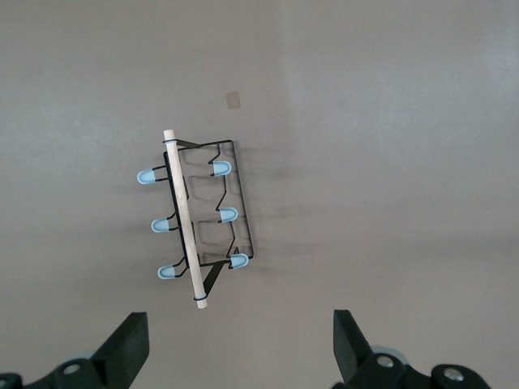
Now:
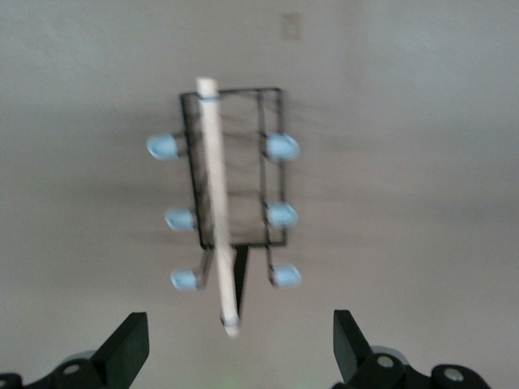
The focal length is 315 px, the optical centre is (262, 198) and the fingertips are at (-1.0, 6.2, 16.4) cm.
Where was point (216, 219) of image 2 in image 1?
[181, 216]
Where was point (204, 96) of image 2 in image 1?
[167, 139]
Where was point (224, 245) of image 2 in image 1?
[189, 236]
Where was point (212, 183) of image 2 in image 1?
[176, 193]
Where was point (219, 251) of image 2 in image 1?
[186, 241]
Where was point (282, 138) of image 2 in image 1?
[222, 162]
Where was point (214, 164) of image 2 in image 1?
[176, 179]
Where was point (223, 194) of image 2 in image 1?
[184, 199]
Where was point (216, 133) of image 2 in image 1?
[176, 159]
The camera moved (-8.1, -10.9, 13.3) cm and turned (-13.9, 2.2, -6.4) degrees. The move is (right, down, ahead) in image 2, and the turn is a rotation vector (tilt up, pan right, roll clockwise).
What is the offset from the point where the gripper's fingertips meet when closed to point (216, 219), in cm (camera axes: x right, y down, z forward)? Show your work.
Same point in image 1: (181, 216)
Lens distortion: small
Without the rotation = (181, 216) rotated by (13.9, -2.2, 6.4) degrees = (169, 129)
Disparity in y = 129 - 219 = -90 px
Pixels from centre = 129 - 198 = -69 px
Depth = (focal length × move down - pixels from centre × move ahead) / disparity = (315 × (-10.9) - (-69) × 13.3) / (-90) = (-3433.5 - (-917.7)) / (-90) = -2515.8 / (-90) = 28.0 cm
Right of the camera = (x - centre x) × depth / focal length = (216 - 262) × 28.0 / 315 = -4.1 cm
Down from the camera = (y - centre y) × depth / focal length = (219 - 198) × 28.0 / 315 = 1.9 cm
Offset = (right, down, depth) - fingertips = (-4.1, 1.9, 28.0) - (-1.0, 6.2, 16.4) = (-3.1, -4.3, 11.6) cm
Between the fingers? no
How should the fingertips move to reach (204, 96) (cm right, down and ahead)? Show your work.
Same point in image 1: (167, 139)
Lens distortion: small
Without the rotation = (167, 139) rotated by (13.9, -2.2, 6.4) degrees = (157, 41)
Disparity in y = 41 - 96 = -55 px
Pixels from centre = 41 - 198 = -157 px
Depth = (focal length × move down - pixels from centre × move ahead) / disparity = (315 × (-10.9) - (-157) × 13.3) / (-55) = (-3433.5 - (-2088.1)) / (-55) = -1345.4 / (-55) = 24.5 cm
Right of the camera = (x - centre x) × depth / focal length = (204 - 262) × 24.5 / 315 = -4.5 cm
Down from the camera = (y - centre y) × depth / focal length = (96 - 198) × 24.5 / 315 = -7.9 cm
Offset = (right, down, depth) - fingertips = (-4.5, -7.9, 24.5) - (-1.0, 6.2, 16.4) = (-3.5, -14.1, 8.1) cm
Between the fingers? no
